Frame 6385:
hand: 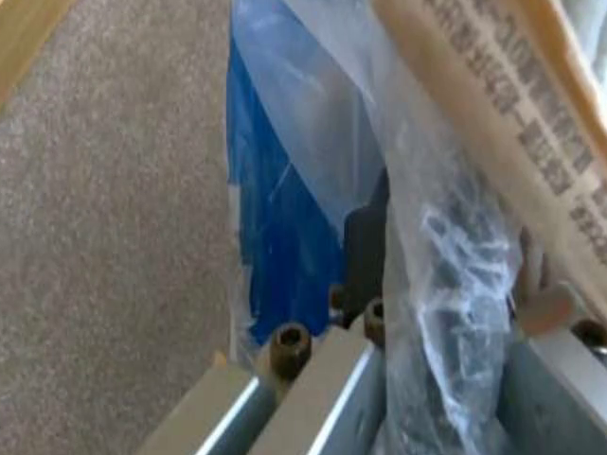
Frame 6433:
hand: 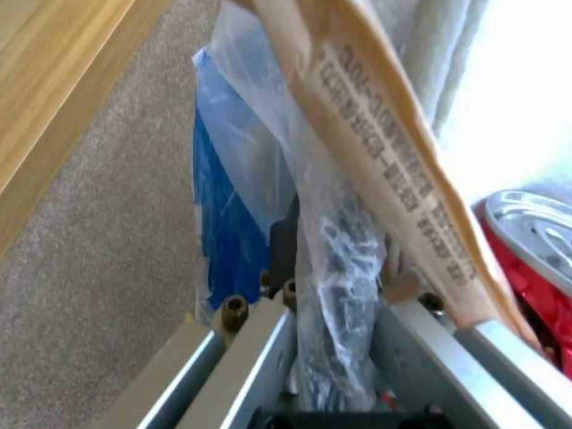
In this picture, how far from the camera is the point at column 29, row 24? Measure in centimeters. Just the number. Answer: 30.9
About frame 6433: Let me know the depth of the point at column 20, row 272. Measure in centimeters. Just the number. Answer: 35.0
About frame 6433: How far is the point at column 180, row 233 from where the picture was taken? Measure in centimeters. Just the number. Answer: 43.7
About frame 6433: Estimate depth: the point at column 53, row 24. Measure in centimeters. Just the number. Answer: 31.8
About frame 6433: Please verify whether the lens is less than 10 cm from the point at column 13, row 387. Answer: Nope.
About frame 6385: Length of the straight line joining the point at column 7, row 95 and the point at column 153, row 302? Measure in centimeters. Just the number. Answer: 17.2
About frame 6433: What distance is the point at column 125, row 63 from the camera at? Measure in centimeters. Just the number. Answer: 41.8
